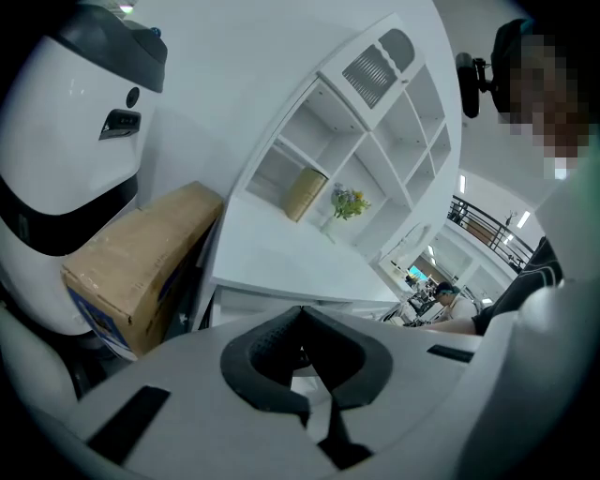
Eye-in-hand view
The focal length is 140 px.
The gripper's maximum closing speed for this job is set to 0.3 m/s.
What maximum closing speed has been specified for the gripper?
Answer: 0.3 m/s.
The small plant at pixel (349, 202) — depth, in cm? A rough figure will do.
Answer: 78 cm
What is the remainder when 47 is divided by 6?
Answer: The remainder is 5.
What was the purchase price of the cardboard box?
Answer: The photo cannot show that.
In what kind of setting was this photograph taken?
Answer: It was taken indoors, in a bright room with white walls.
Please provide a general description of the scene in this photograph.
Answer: A gripper with black jaws faces a white shelving unit that holds a tan container and a small bunch of flowers. A cardboard box and a large white machine with black trim stand to the left. On the right, a person whose face is blurred is close to the camera, and another person is visible in the background.
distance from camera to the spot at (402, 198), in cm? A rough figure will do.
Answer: 84 cm
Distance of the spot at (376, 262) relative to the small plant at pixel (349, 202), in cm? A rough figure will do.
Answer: 109 cm
